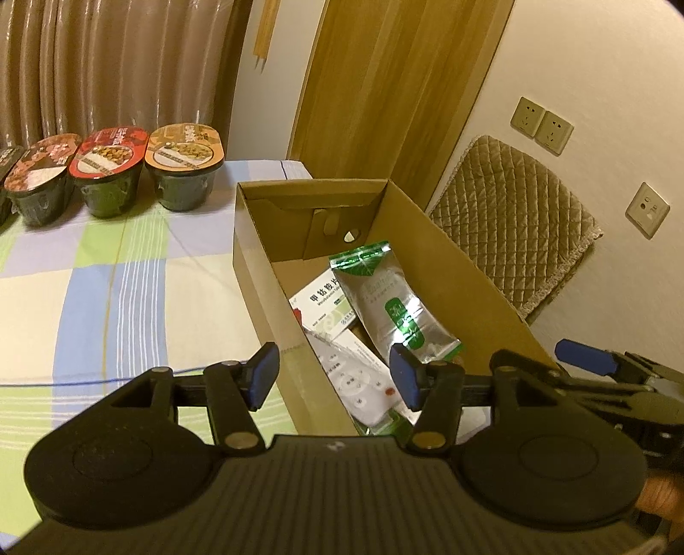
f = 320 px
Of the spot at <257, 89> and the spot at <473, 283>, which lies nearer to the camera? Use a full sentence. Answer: Looking at the spot at <257, 89> and the spot at <473, 283>, the camera sits closer to the spot at <473, 283>.
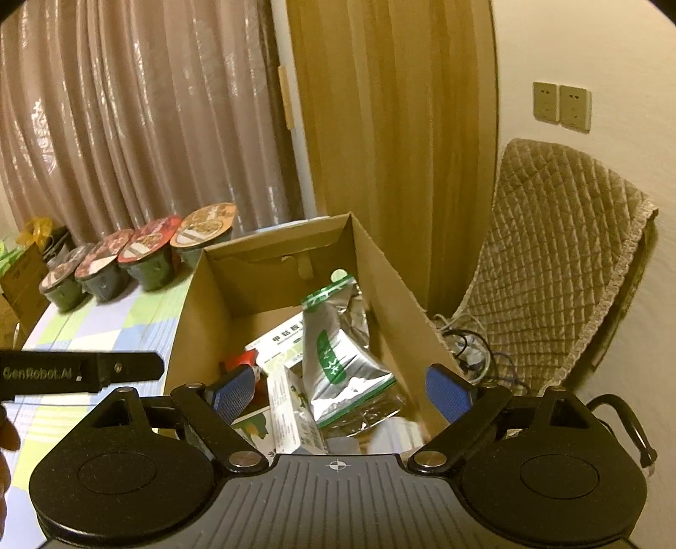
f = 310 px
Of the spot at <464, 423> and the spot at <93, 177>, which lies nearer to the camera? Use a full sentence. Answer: Looking at the spot at <464, 423> and the spot at <93, 177>, the camera sits closer to the spot at <464, 423>.
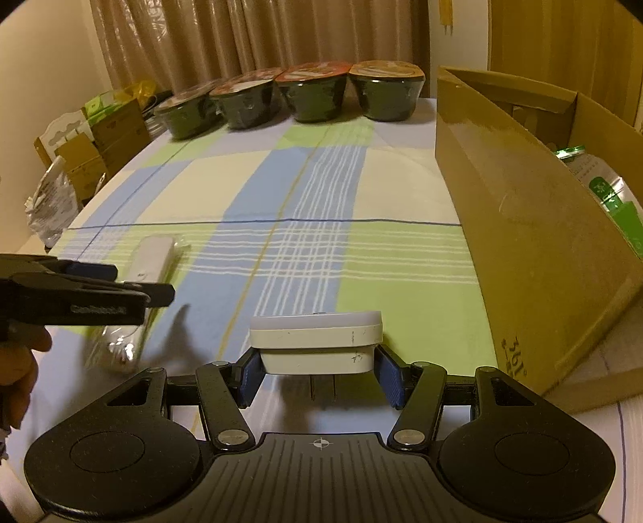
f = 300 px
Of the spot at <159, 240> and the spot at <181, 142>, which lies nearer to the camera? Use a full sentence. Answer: Looking at the spot at <159, 240> and the spot at <181, 142>, the camera sits closer to the spot at <159, 240>.
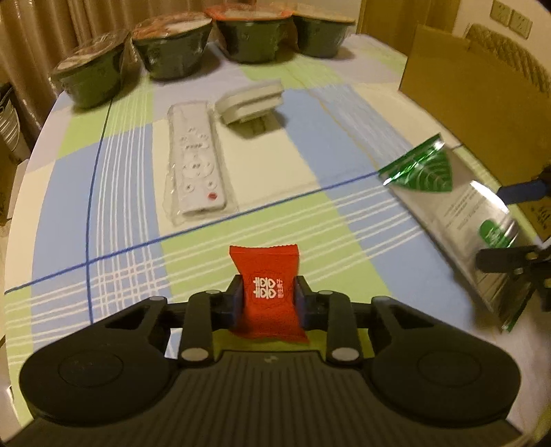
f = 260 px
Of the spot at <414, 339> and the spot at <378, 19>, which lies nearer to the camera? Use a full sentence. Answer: Looking at the spot at <414, 339> and the spot at <378, 19>, the camera sits closer to the spot at <414, 339>.
